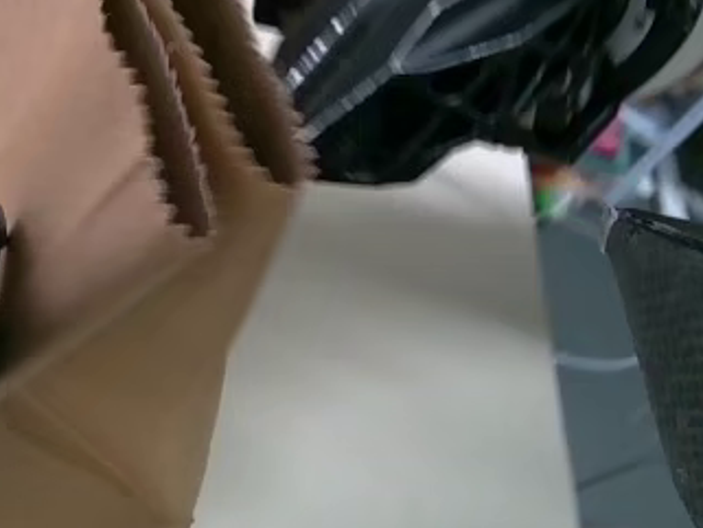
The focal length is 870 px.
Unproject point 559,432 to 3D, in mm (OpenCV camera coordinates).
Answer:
(64, 52, 289)

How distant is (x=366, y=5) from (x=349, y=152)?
0.021 m

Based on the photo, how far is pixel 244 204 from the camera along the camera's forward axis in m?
0.085

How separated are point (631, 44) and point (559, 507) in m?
0.157

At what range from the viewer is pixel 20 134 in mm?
93

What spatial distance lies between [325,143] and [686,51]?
0.103 meters

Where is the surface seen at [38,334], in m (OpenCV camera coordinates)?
(-0.032, 0.007, 0.086)

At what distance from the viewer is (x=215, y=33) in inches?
3.80

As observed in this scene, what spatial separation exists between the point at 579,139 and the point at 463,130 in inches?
2.14

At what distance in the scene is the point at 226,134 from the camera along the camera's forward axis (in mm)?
86

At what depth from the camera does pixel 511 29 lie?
0.126 m

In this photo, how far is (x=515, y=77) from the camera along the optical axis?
13.5 cm

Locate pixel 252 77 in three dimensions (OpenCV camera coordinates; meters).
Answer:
(-0.011, -0.021, 0.094)

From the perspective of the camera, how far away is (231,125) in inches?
3.54

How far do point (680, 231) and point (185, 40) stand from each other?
0.179 ft

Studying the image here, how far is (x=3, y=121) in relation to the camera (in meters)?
0.096

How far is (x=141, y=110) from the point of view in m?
0.081
